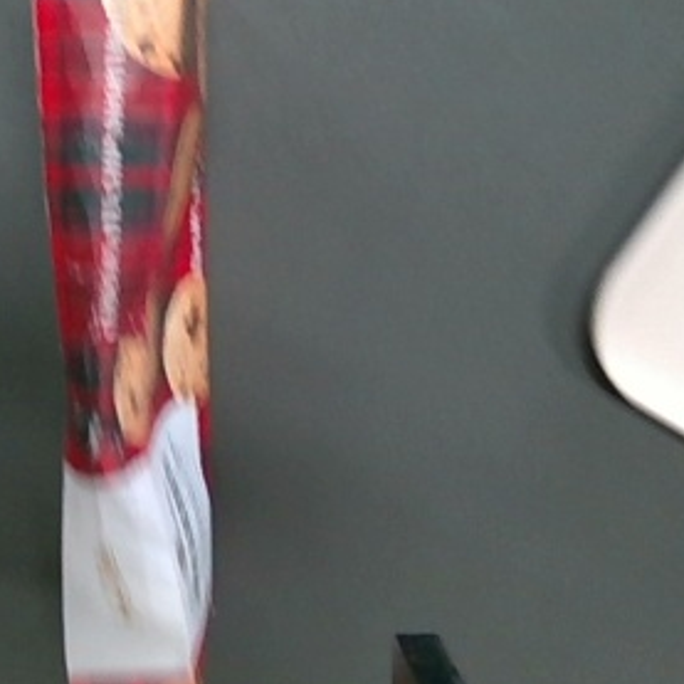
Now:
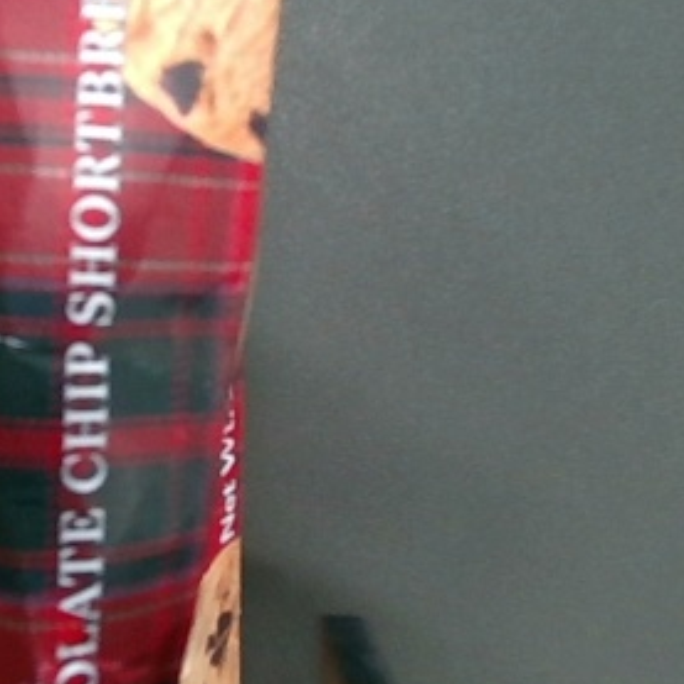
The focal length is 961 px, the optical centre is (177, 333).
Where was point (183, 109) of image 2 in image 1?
[145, 57]
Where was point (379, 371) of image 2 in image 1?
[278, 184]
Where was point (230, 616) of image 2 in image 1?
[199, 319]
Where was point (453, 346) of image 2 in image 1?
[318, 170]
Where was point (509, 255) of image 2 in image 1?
[348, 119]
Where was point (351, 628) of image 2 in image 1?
on the gripper
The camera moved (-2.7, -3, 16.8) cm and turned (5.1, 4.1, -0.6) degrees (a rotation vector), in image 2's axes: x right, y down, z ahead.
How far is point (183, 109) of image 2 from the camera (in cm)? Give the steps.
In image 1: (145, 57)
Lens distortion: small
With the camera's turn undone = (145, 57) rotated by (-5.1, -4.1, 0.6) degrees = (80, 146)
Shift in x = 80 - 183 = -103 px
Pixels from centre = 80 - 177 = -97 px
Depth = (focal length * move right - pixels from centre * move ahead) / shift = (961 * (-2.7) - (-97) * 16.8) / (-103) = (-2594.7 - (-1629.6)) / (-103) = -965.1 / (-103) = 9.4 cm
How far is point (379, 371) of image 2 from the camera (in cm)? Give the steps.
In image 1: (278, 184)
Lens distortion: small
With the camera's turn undone = (278, 184) rotated by (-5.1, -4.1, 0.6) degrees = (209, 272)
Shift in x = 209 - 379 = -170 px
Pixels from centre = 209 - 177 = 32 px
Depth = (focal length * move right - pixels from centre * move ahead) / shift = (961 * (-2.7) - 32 * 16.8) / (-170) = (-2594.7 - 537.6) / (-170) = -3132.3 / (-170) = 18.4 cm
